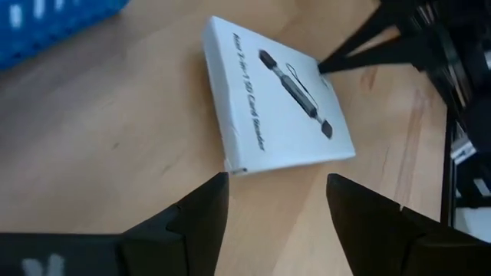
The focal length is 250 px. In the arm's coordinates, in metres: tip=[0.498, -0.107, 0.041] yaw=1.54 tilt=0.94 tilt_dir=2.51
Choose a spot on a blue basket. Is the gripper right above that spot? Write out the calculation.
Blue basket: pixel (38, 21)
Going straight down, the gripper lands at: (224, 195)
Gap right in the image ≈ -0.094 m
Gap up in the image ≈ 0.053 m
Image right, in the arm's axes = (cos(yaw), sin(yaw)) = (cos(1.54), sin(1.54)) = (0.031, 1.000)
Image up, in the arm's axes = (-sin(yaw), cos(yaw)) = (-1.000, 0.031)
Move = gap right × image right + gap up × image up = -0.094 × (0.031, 1.000) + 0.053 × (-1.000, 0.031) = (-0.056, -0.092) m
Target = tip + move = (0.498, -0.107) + (-0.056, -0.092) = (0.442, -0.199) m
Length of the move = √((-0.056)² + (-0.092)²) = 0.108 m
Lined up (within 0.02 m)? 0.108 ≥ 0.02, so no
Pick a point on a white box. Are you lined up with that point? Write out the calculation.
White box: pixel (278, 136)
Going straight down, the gripper lands at: (224, 195)
Gap right in the image ≈ 0.019 m
Gap up in the image ≈ 0.031 m
Image right, in the arm's axes = (cos(yaw), sin(yaw)) = (cos(1.54), sin(1.54)) = (0.031, 1.000)
Image up, in the arm's axes = (-sin(yaw), cos(yaw)) = (-1.000, 0.031)
Move = gap right × image right + gap up × image up = 0.019 × (0.031, 1.000) + 0.031 × (-1.000, 0.031) = (-0.030, 0.020) m
Target = tip + move = (0.498, -0.107) + (-0.030, 0.020) = (0.468, -0.087) m
Length of the move = √((-0.030)² + 0.020²) = 0.036 m
Lined up (within 0.02 m)? 0.036 ≥ 0.02, so no
